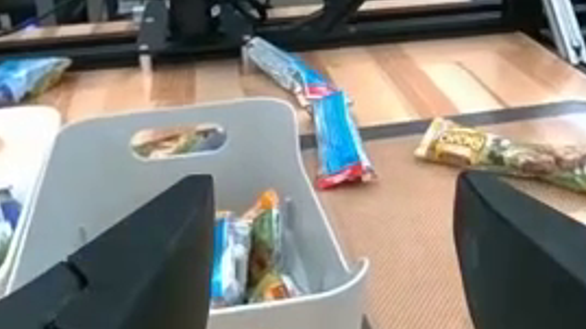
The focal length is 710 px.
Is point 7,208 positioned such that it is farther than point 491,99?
No

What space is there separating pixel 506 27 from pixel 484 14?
1.20 inches

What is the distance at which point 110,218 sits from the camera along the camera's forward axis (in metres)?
0.434

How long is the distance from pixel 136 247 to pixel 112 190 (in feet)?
1.183

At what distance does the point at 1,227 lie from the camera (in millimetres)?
419

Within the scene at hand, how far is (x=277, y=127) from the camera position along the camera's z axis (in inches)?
16.81

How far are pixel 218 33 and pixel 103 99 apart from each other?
15.1cm

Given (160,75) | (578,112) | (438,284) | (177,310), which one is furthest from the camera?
(160,75)

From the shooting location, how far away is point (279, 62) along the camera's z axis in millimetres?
669

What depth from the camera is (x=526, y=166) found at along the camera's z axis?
485mm

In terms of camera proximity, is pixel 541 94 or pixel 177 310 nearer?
pixel 177 310

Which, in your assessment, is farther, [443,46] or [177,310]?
[443,46]

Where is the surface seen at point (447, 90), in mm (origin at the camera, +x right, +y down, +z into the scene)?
(142, -69, 650)

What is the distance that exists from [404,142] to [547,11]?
0.293m

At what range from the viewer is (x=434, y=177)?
0.500 meters

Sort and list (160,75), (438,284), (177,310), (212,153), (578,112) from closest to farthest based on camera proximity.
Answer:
1. (177,310)
2. (438,284)
3. (212,153)
4. (578,112)
5. (160,75)

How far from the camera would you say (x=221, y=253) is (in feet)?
1.189

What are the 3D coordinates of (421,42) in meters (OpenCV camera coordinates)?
(0.143, -0.137, 0.781)

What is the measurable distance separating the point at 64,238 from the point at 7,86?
32.2 centimetres

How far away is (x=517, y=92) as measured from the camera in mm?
637

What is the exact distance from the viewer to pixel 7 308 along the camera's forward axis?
0.066m

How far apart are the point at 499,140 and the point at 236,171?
0.194 meters

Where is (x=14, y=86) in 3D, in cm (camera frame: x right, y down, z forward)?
(-26.4, -7.4, 65.5)
